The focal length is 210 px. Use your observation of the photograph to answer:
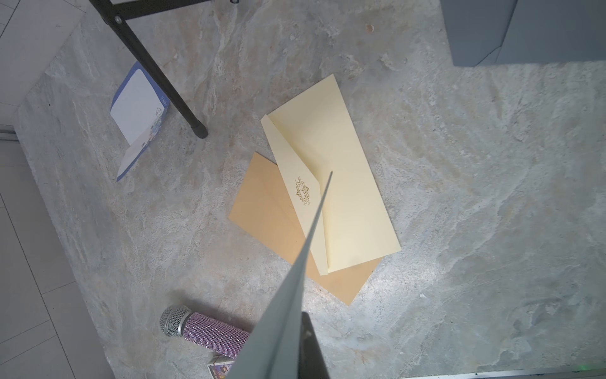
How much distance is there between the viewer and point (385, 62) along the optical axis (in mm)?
243

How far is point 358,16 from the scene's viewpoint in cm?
24.5

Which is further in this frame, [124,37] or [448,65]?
[448,65]

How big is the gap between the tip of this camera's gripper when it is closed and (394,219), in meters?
0.213

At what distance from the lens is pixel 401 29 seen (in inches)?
9.19

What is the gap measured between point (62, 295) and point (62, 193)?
0.248 meters

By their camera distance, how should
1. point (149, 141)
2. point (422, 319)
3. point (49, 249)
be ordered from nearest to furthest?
point (422, 319)
point (149, 141)
point (49, 249)

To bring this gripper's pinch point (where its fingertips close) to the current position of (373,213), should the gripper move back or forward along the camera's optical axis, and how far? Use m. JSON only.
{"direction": "forward", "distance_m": 0.176}

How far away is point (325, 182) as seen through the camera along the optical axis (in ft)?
0.938

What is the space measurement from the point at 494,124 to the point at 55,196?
0.826 meters

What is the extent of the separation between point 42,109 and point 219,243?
515 millimetres

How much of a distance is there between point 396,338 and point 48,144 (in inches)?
30.72

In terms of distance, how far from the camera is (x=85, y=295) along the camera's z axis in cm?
52.3

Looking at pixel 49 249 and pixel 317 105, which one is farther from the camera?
pixel 49 249

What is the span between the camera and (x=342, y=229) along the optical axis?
0.285 metres

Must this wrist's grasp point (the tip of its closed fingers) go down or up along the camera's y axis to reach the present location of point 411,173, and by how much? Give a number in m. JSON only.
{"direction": "up", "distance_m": 0.081}

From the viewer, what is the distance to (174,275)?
411 mm

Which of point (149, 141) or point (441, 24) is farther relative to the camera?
point (149, 141)

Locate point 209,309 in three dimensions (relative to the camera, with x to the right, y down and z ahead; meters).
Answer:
(-0.155, 0.187, 0.393)

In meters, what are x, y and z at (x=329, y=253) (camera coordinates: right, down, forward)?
(0.051, 0.069, 0.296)

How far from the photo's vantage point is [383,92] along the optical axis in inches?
9.77

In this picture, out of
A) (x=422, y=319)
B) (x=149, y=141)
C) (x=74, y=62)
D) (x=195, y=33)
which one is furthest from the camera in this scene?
(x=74, y=62)

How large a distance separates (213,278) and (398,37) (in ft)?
1.377

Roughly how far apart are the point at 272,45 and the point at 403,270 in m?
0.324

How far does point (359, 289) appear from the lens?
0.293m

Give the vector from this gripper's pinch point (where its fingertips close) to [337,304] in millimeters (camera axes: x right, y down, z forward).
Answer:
(64, 89, 212)

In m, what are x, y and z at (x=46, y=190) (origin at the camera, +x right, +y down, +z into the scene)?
(-0.595, -0.025, 0.512)
